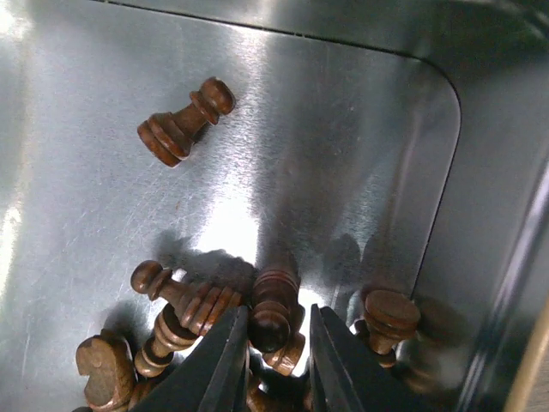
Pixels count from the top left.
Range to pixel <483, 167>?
8.2 cm
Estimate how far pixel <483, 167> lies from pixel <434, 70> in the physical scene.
3.3 cm
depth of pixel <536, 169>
6.3 cm
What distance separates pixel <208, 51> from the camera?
10.0 cm
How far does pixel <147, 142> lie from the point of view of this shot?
9.1 cm
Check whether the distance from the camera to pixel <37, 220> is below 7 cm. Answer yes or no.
No
